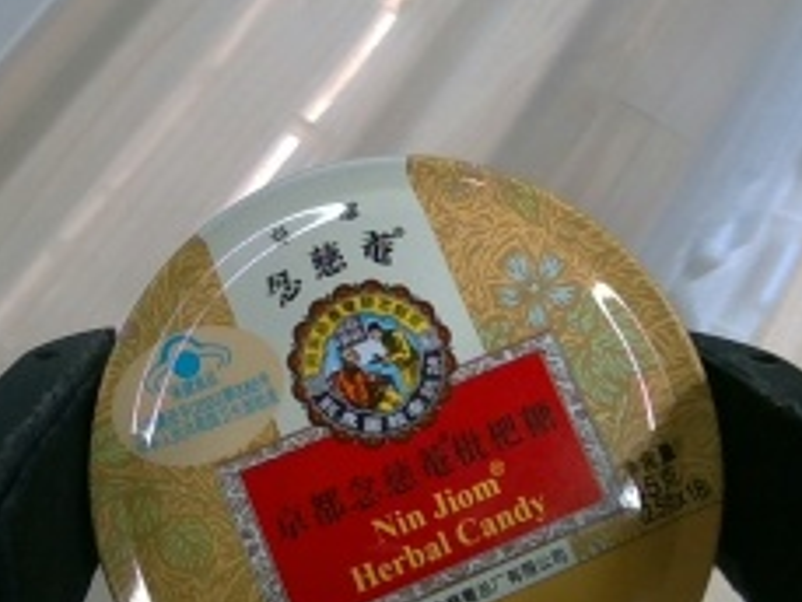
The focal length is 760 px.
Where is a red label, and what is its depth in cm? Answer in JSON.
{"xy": [379, 512], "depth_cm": 7.7}
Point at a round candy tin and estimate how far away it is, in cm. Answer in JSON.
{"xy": [411, 477], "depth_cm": 7.8}
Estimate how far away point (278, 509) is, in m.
0.077
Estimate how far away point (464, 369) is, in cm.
8.0
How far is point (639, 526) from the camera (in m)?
0.079
